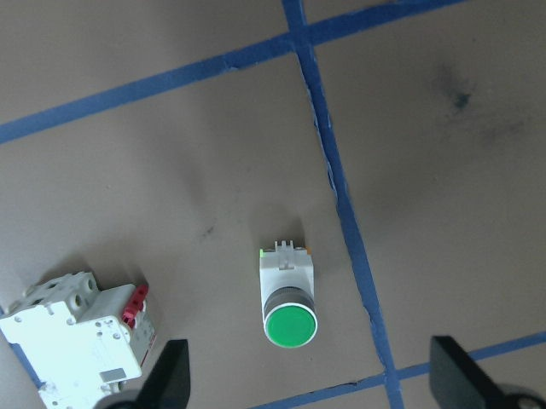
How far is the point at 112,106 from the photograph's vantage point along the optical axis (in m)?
0.217

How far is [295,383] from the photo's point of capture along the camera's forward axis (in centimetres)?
28.2

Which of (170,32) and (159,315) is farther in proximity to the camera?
(159,315)

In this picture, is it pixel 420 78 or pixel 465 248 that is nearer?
pixel 420 78

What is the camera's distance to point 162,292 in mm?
255

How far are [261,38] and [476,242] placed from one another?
0.181 metres

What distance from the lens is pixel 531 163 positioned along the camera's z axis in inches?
9.25

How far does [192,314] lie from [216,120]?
0.423 feet

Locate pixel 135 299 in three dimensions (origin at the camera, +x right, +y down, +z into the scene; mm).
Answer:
(-86, 59, 239)

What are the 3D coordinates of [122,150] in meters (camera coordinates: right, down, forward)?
(-0.089, -0.030, 0.225)

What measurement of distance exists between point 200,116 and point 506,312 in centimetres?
24.0

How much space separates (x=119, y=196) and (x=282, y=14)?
13.8 cm

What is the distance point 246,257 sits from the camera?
24.9cm

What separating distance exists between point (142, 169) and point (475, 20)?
0.659 feet

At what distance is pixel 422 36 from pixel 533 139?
0.300ft

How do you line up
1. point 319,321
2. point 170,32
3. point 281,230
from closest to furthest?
1. point 170,32
2. point 281,230
3. point 319,321

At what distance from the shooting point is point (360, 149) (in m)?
0.229

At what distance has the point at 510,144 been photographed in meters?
0.231

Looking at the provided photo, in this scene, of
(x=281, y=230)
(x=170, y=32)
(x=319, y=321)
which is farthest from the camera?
(x=319, y=321)

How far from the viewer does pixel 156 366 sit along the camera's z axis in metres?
0.124

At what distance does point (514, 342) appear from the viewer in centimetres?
27.7

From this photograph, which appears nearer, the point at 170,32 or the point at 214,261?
the point at 170,32

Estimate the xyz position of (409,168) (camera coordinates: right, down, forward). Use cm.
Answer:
(7.8, -2.0, 23.4)
